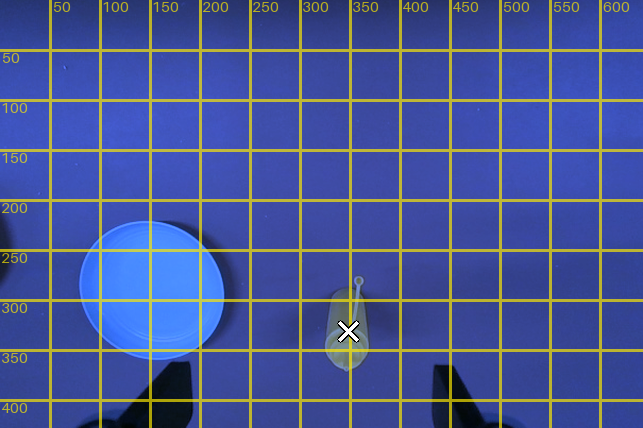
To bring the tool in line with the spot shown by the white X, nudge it right.
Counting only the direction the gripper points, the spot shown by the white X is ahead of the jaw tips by 10.5 inches.
